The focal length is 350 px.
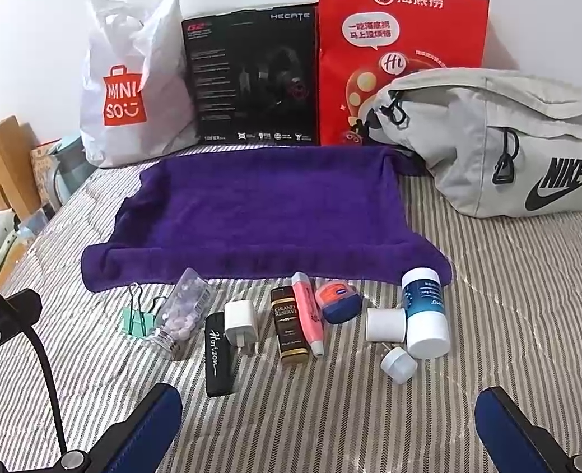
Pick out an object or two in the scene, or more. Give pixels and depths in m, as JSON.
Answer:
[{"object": "grey bag", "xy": [507, 142], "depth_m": 0.320}, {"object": "purple towel", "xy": [261, 209], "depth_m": 0.426}]

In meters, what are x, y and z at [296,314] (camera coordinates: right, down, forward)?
(0.004, 0.068, 0.297)

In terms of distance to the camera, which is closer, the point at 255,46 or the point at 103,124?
the point at 255,46

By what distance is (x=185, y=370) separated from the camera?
0.894ft

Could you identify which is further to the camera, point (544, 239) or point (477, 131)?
point (544, 239)

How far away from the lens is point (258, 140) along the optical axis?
1.869 feet

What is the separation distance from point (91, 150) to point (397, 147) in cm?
54.7

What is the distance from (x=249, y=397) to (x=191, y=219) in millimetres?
250

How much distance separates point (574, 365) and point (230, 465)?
32.1cm

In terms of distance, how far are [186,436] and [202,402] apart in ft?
0.106

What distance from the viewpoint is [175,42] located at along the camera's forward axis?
46.4 cm

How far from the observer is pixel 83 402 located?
0.252 m

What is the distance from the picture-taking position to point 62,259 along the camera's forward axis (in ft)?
1.359

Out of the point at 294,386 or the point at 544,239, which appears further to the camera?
the point at 544,239

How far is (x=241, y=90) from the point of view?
1.687 feet

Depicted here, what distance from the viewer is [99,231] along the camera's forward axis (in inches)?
17.67

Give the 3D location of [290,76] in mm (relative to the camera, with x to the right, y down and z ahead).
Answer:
(-6, -243, 484)

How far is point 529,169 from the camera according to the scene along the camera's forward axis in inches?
12.98
